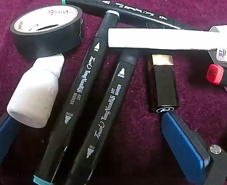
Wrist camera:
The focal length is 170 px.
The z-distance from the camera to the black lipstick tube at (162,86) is 4.4 inches.
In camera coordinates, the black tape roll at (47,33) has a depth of 3.8 inches.
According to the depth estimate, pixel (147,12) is 5.5 inches from the camera.
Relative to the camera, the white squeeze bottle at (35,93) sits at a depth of 3.6 inches.
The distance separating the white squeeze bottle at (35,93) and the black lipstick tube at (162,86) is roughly 3.2 inches.
